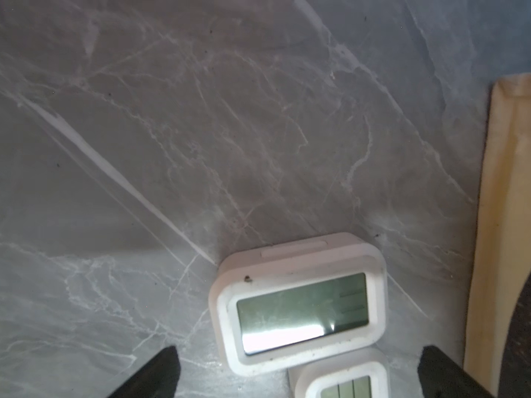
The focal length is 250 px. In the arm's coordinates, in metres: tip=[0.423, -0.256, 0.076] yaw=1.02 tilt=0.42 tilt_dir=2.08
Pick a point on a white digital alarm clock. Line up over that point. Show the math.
White digital alarm clock: pixel (298, 306)
Spot straight below the gripper: (290, 322)
Offset right in the image ≈ 0.003 m
Offset up in the image ≈ 0.008 m
Image right, in the arm's axes = (cos(yaw), sin(yaw)) = (cos(1.02), sin(1.02)) = (0.523, 0.852)
Image up, in the arm's axes = (-sin(yaw), cos(yaw)) = (-0.852, 0.523)
Move = offset right * image right + offset up * image up = 0.003 * (0.523, 0.852) + 0.008 * (-0.852, 0.523) = (-0.005, 0.007) m
Target = tip + move = (0.423, -0.256) + (-0.005, 0.007) = (0.418, -0.249) m
Length of the move = sqrt((-0.005)^2 + 0.007^2) = 0.009 m
Lined up before the move (within 0.02 m)? 0.009 < 0.02, so yes
